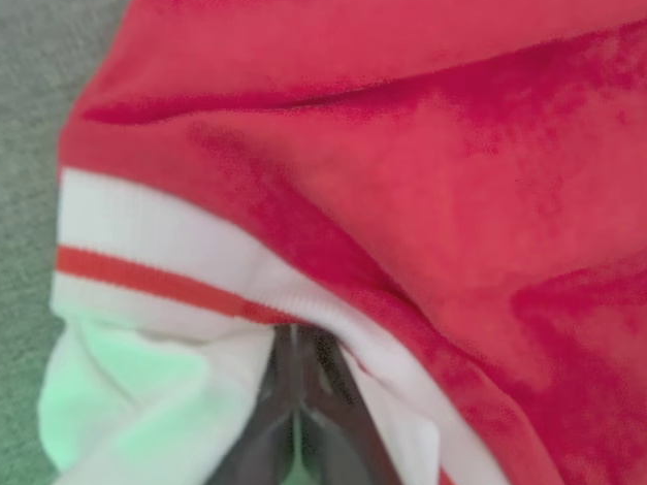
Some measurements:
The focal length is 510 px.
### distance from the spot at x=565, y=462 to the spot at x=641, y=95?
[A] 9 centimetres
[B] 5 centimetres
[A] 9 centimetres

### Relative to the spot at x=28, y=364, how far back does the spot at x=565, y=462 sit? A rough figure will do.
3 centimetres.

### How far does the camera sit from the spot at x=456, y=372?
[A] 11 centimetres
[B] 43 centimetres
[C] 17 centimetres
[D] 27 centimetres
[A] 11 centimetres

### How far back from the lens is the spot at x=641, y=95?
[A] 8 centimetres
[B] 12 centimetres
[B] 12 centimetres

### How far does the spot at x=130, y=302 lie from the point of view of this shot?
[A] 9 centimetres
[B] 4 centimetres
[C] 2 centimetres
[A] 9 centimetres

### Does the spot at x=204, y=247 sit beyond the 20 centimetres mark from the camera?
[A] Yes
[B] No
[B] No

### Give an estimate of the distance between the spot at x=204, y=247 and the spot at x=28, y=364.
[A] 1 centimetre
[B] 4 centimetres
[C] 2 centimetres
[B] 4 centimetres

